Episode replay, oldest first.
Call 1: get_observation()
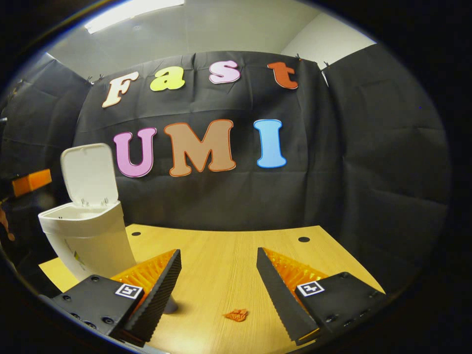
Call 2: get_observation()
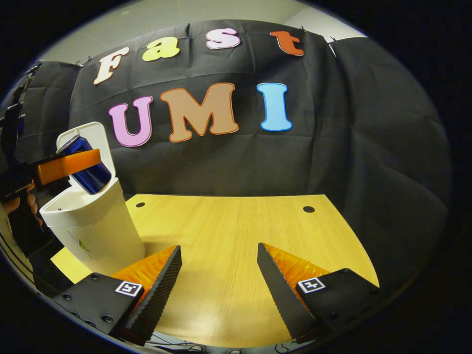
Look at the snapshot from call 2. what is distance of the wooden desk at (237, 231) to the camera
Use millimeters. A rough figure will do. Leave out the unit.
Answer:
528
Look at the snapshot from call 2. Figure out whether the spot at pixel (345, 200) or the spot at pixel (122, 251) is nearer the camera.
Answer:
spot at pixel (122, 251)
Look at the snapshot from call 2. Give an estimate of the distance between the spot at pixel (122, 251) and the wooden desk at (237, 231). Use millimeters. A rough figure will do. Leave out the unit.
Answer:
375
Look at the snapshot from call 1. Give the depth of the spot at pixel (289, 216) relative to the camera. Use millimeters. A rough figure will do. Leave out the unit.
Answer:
810
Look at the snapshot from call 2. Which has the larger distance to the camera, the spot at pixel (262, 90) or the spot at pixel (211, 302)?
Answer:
spot at pixel (262, 90)
